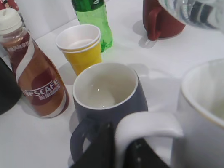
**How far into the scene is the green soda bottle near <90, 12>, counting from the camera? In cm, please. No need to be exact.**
37 centimetres

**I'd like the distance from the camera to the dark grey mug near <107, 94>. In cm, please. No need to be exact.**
29 centimetres

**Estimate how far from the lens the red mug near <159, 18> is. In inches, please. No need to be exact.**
16 inches

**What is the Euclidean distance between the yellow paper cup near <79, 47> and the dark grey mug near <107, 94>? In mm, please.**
82 millimetres

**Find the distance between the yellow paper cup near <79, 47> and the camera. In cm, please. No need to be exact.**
31 centimetres

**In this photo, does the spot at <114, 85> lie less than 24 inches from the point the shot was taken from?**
yes

